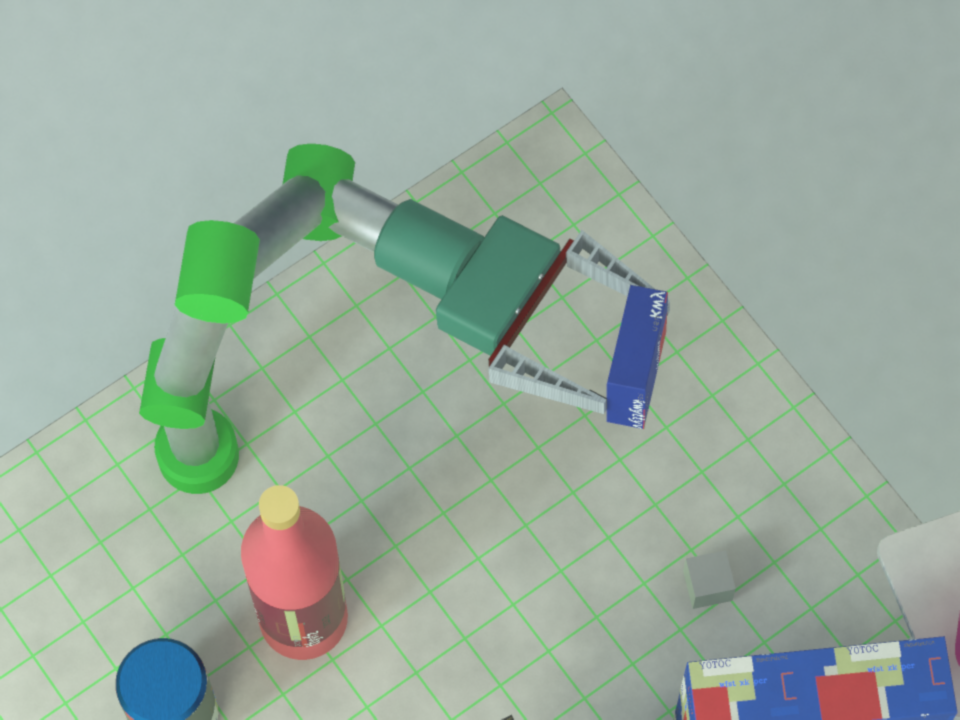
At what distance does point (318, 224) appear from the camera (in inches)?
85.11

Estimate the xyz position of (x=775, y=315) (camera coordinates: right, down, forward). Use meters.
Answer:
(0.357, -0.054, 3.387)

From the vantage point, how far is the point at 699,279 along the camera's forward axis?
2.506m

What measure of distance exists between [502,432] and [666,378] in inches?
6.03

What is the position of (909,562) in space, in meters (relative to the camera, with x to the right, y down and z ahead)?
(0.342, 0.161, 2.234)

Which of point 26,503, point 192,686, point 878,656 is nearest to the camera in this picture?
point 878,656

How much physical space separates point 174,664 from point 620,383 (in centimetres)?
46.4

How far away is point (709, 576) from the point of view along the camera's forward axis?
2.368m

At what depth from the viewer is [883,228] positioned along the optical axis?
3.429 metres

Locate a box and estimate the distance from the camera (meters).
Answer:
(637,356), 2.072 meters

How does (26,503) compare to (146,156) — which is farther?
(146,156)

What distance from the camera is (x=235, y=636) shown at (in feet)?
7.830

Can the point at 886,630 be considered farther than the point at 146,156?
No

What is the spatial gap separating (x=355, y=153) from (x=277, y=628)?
1261mm

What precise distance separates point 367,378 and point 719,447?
12.39 inches

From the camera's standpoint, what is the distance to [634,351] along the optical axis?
2074 mm

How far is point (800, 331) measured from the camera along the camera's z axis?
3379 mm

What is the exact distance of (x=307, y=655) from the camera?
2367 millimetres
